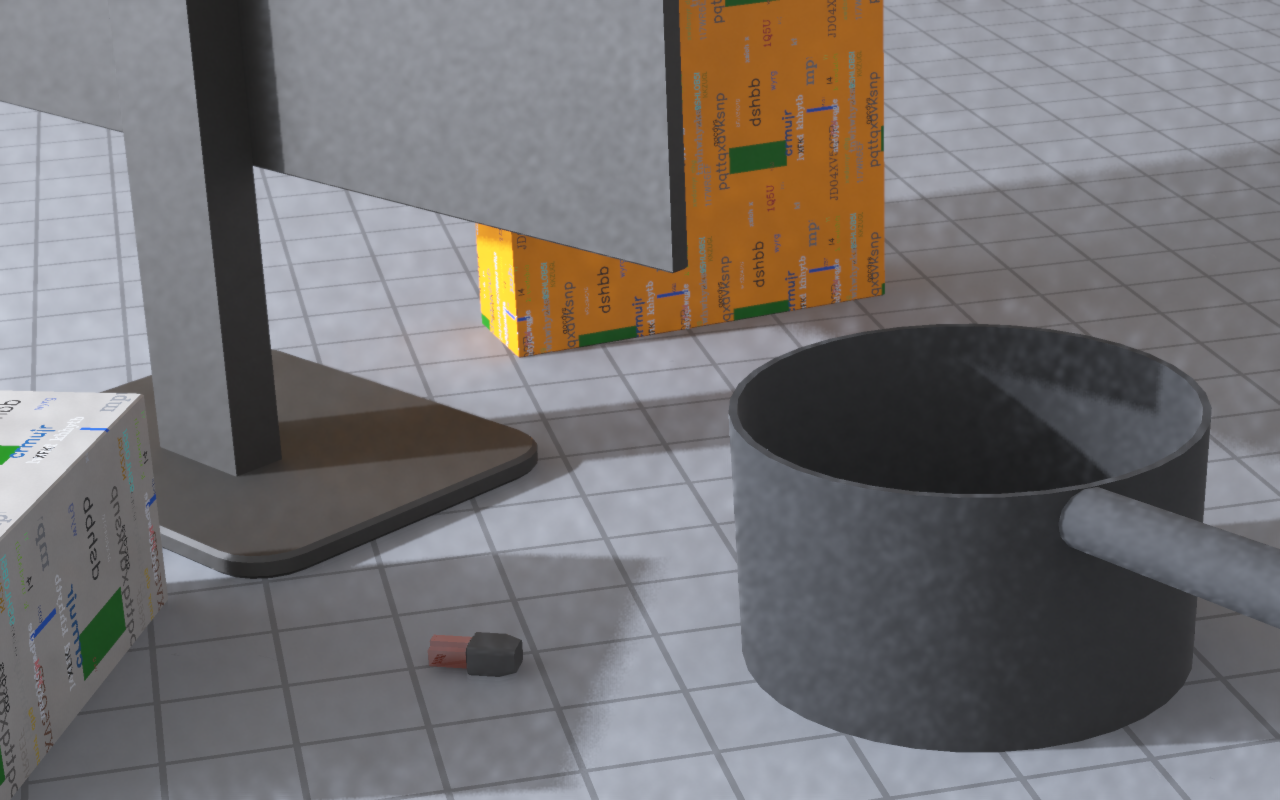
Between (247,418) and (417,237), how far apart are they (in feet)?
1.21

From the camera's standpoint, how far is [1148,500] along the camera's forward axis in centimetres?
82.2

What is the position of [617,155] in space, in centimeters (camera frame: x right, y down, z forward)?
(-0.8, -8.7, 88.4)

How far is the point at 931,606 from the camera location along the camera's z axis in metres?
0.82

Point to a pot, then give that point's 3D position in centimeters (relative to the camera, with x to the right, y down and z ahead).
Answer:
[978,572], at (11.1, 5.7, 81.3)

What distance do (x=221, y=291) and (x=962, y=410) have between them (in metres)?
0.31

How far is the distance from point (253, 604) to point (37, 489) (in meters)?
0.13

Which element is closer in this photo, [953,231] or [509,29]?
[509,29]

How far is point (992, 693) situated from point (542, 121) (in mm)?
264

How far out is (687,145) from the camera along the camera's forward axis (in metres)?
1.22

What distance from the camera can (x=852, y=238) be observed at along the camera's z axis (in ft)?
4.17

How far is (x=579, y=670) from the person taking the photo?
907mm

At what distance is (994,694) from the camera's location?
83.0 centimetres

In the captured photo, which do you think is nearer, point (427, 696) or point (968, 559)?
point (968, 559)

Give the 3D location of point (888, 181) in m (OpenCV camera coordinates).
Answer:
(0.149, -0.131, 1.486)

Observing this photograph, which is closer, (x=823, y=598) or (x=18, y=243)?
(x=823, y=598)

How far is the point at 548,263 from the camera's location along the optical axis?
3.973ft

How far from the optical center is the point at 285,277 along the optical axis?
135.8 cm
